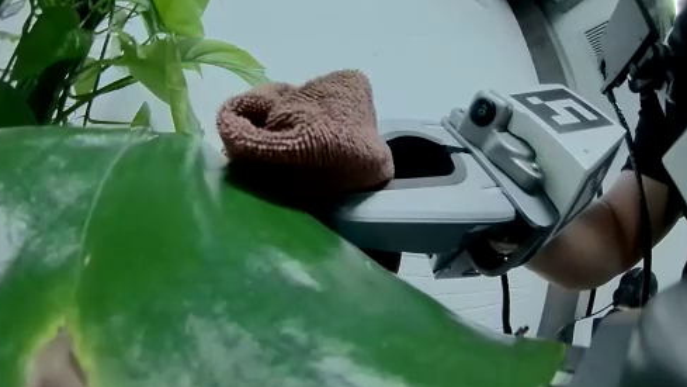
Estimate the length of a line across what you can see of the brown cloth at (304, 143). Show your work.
Real span ≈ 4.0 cm
Edges: (291, 84), (317, 197)
Span in the image = √((317 − 291)² + (197 − 84)²) = 116 px
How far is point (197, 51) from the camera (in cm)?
23.1
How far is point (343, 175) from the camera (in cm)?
7.3
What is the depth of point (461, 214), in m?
0.082
